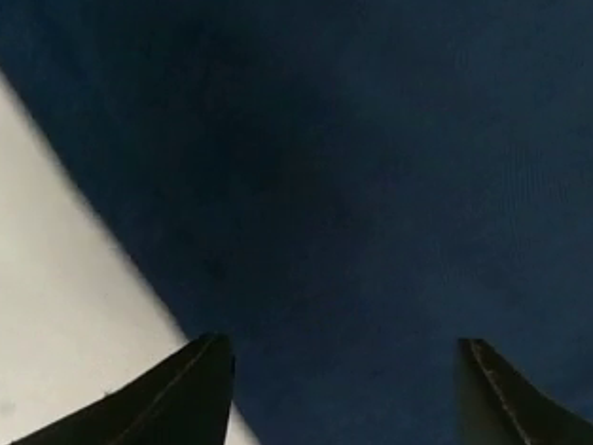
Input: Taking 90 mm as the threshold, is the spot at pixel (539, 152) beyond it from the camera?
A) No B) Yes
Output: B) Yes
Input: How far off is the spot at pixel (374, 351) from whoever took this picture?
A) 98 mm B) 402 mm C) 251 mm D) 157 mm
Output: C) 251 mm
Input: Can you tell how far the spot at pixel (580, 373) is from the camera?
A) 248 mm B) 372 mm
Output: A) 248 mm
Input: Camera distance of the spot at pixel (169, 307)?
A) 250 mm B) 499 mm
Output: A) 250 mm
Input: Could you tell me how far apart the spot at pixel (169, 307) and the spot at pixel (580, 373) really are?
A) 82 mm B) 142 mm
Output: B) 142 mm
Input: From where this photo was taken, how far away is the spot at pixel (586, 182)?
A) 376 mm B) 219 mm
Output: B) 219 mm
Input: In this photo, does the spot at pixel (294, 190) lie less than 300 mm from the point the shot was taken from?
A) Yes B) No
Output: A) Yes
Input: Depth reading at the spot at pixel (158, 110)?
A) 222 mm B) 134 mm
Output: A) 222 mm
